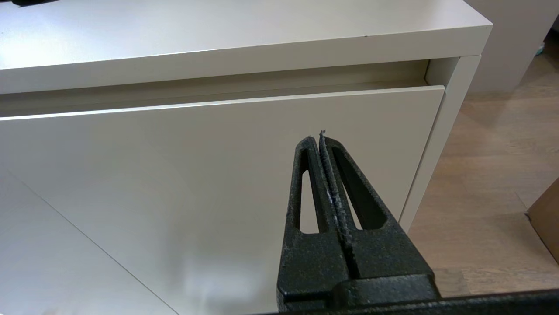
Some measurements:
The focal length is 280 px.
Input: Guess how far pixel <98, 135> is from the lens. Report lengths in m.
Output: 0.246
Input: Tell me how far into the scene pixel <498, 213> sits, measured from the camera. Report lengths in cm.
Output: 95.3
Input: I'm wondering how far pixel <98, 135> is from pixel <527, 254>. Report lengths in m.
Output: 1.150
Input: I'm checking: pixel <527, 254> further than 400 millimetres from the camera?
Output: yes
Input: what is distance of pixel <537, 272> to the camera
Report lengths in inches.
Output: 32.5
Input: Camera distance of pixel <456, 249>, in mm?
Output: 887
